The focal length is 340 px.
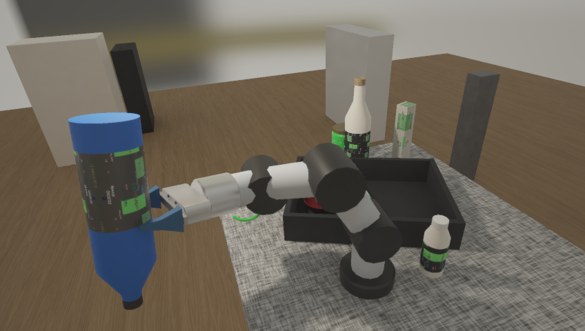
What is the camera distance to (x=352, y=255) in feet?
2.204

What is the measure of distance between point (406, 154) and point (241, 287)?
677mm

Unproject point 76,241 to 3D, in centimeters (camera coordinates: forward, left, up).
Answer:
(208.9, 131.4, -46.5)

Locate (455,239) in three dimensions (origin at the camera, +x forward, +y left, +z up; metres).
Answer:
(0.762, -0.363, -0.165)

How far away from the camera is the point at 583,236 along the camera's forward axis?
1929mm

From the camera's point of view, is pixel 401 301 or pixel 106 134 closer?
pixel 106 134

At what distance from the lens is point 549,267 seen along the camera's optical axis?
71.8cm

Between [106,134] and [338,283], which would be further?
[338,283]

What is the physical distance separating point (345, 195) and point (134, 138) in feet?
1.051

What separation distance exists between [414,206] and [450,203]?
0.125 meters

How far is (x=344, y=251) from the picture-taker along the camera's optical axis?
78.7cm

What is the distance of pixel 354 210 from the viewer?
1.894ft

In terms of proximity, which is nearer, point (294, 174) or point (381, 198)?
point (294, 174)

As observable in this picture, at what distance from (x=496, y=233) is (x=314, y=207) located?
17.21 inches

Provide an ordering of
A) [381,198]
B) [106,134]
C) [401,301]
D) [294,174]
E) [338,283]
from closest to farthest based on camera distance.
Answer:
[106,134] < [294,174] < [401,301] < [338,283] < [381,198]

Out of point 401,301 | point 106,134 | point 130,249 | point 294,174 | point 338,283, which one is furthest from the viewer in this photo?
point 338,283

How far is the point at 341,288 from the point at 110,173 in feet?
1.571

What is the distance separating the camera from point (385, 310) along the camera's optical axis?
0.644m

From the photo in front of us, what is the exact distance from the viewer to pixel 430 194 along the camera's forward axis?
967 millimetres

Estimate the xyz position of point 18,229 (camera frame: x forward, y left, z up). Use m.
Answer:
(2.224, 1.775, -0.414)

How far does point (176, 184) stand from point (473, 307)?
2341mm

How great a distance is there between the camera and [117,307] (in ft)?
5.411

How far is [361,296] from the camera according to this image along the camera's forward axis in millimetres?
663
